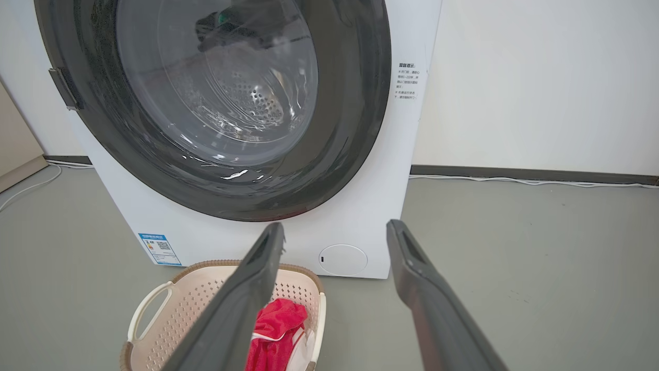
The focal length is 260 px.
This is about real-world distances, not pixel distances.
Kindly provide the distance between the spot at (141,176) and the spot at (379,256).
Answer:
Approx. 49.3 cm.
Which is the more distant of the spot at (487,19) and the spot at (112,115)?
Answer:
The spot at (487,19).
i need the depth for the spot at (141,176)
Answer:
Approx. 45.1 cm.
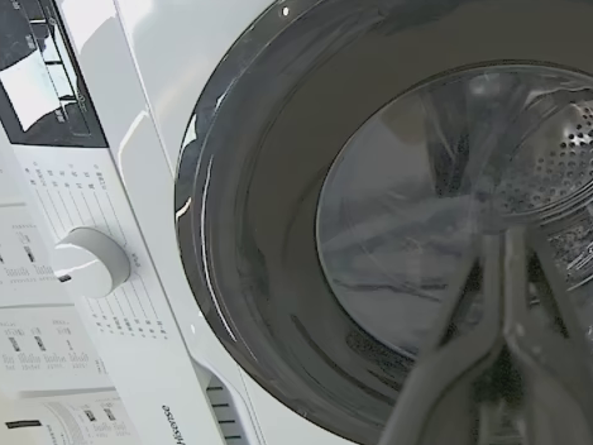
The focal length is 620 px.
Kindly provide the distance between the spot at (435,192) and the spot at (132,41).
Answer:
Approx. 24.3 cm.
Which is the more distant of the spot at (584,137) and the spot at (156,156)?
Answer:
The spot at (156,156).
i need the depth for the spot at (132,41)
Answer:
Approx. 45.5 cm.
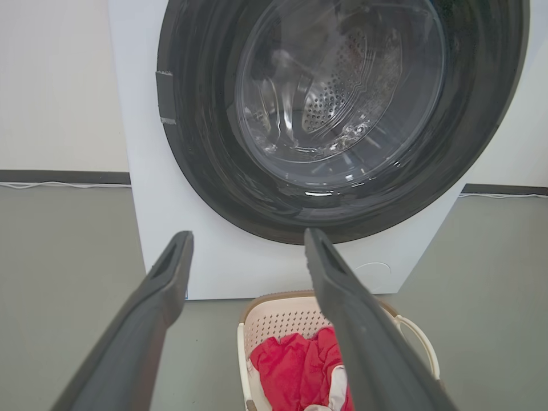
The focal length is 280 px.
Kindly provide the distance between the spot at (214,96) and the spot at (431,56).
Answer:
Approx. 30.3 cm.
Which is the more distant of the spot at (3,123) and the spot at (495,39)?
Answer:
The spot at (3,123).
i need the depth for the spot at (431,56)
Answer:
Approx. 38.5 cm.
